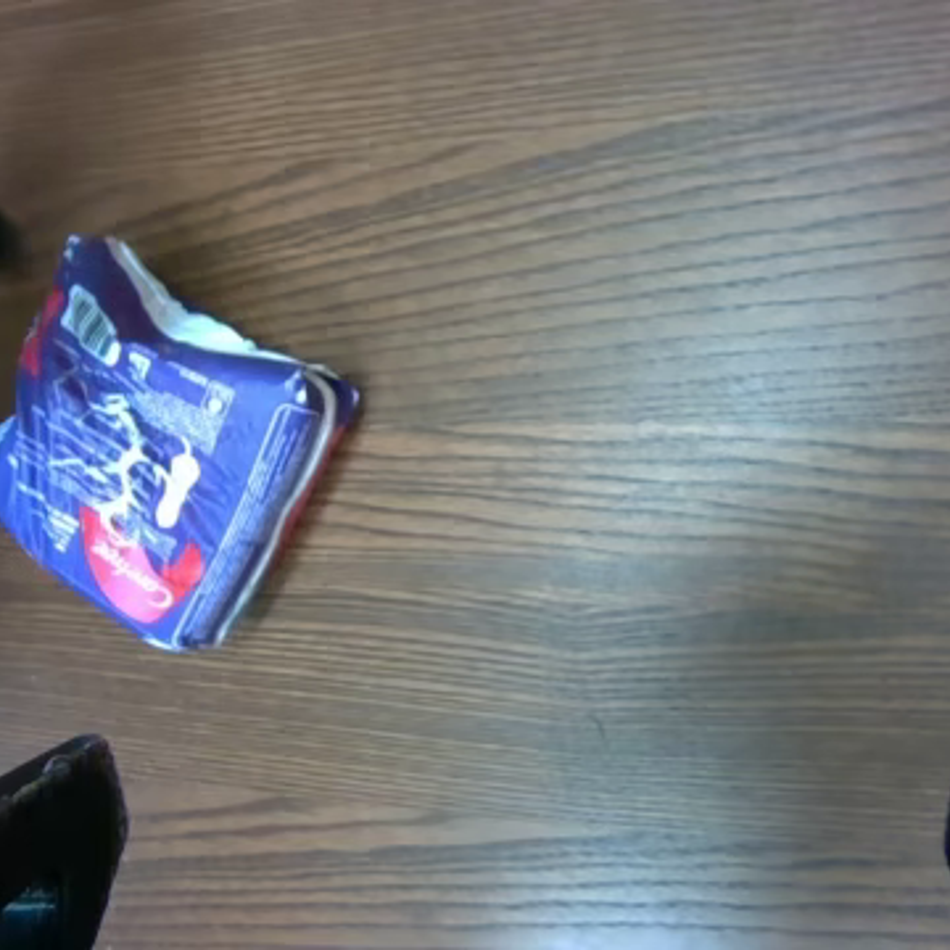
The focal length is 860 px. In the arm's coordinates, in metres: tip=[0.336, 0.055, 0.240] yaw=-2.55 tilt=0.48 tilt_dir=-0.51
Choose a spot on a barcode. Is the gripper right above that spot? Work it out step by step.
Barcode: pixel (91, 325)
Spot straight below the gripper: (679, 561)
Offset right in the picture ≈ -0.225 m
Offset up in the picture ≈ 0.091 m
Picture right, in the arm's axes = (cos(yaw), sin(yaw)) = (cos(-2.55), sin(-2.55)) = (-0.830, -0.558)
Picture up, in the arm's axes = (-sin(yaw), cos(yaw)) = (0.558, -0.830)
Move = offset right * picture right + offset up * picture up = -0.225 * (-0.830, -0.558) + 0.091 * (0.558, -0.830) = (0.238, 0.050) m
New position = tip + move = (0.336, 0.055) + (0.238, 0.050) = (0.574, 0.105) m
Distance to move = sqrt(0.238^2 + 0.050^2) = 0.243 m
Lined up (within 0.02 m)? 0.243 >= 0.02, so no
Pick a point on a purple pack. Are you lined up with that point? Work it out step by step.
Purple pack: pixel (149, 465)
Spot straight below the gripper: (679, 561)
Offset right in the picture ≈ -0.199 m
Offset up in the picture ≈ 0.036 m
Picture right, in the arm's axes = (cos(yaw), sin(yaw)) = (cos(-2.55), sin(-2.55)) = (-0.830, -0.558)
Picture up, in the arm's axes = (-sin(yaw), cos(yaw)) = (0.558, -0.830)
Move = offset right * picture right + offset up * picture up = -0.199 * (-0.830, -0.558) + 0.036 * (0.558, -0.830) = (0.185, 0.081) m
New position = tip + move = (0.336, 0.055) + (0.185, 0.081) = (0.521, 0.136) m
Distance to move = sqrt(0.185^2 + 0.081^2) = 0.202 m
Lined up (within 0.02 m)? 0.202 >= 0.02, so no
